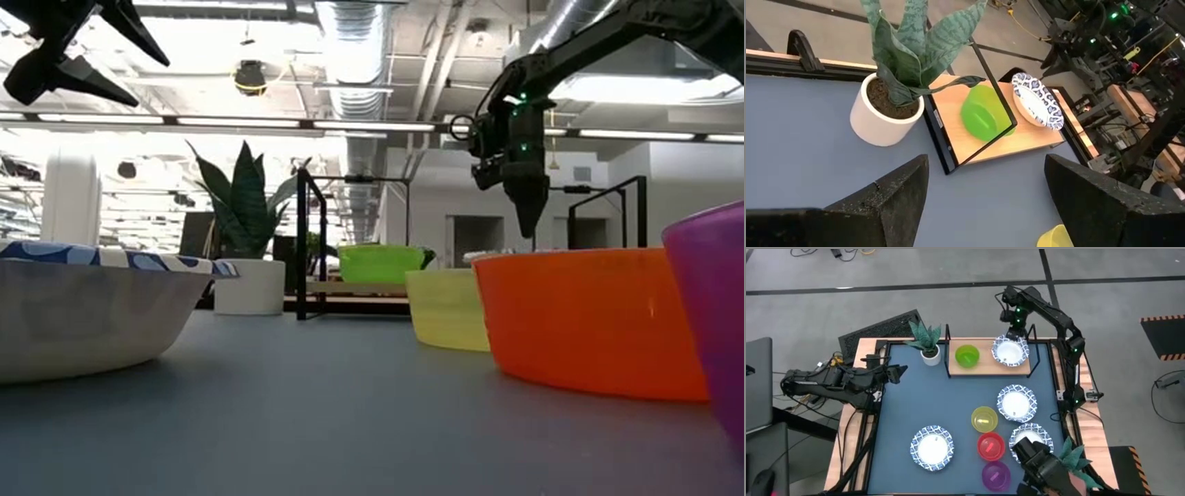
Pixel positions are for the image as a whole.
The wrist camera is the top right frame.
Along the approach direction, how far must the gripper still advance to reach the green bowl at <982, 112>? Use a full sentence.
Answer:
In the pointing direction, the distance still to close between the jaws and the green bowl at <982, 112> is 11.1 inches.
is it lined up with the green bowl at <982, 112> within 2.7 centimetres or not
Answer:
No.
